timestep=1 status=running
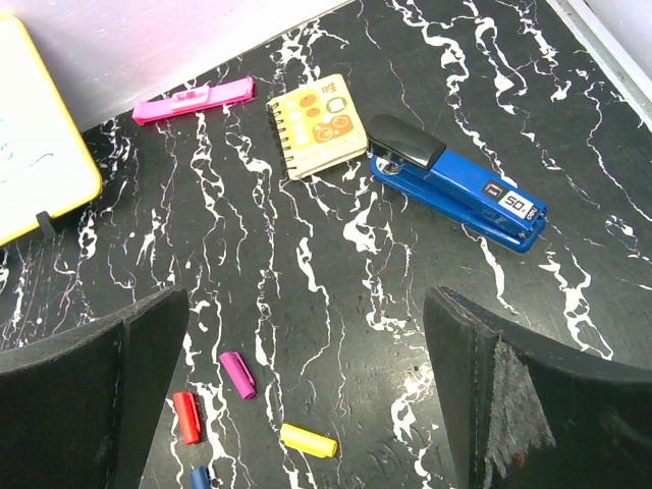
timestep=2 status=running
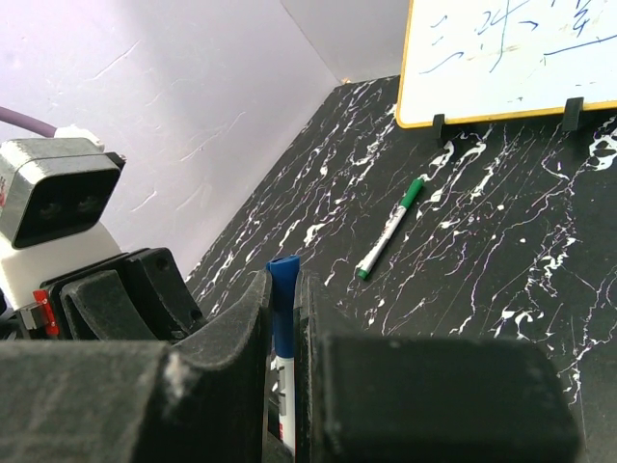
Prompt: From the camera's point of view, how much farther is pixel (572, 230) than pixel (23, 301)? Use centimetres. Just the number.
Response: 16.1

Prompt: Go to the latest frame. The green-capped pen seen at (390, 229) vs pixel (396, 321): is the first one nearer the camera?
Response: No.

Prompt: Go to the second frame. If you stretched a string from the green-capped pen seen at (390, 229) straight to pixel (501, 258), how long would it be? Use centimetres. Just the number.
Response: 13.1

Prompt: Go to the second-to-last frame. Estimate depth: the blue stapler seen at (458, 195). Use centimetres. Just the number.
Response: 29.5

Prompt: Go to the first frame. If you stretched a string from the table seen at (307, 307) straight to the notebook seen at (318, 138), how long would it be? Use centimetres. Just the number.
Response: 16.4

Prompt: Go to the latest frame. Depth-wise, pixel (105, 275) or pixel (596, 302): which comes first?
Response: pixel (105, 275)

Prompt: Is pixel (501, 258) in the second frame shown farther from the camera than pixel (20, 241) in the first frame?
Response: No.

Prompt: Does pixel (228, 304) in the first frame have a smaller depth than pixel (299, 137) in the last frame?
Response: Yes.

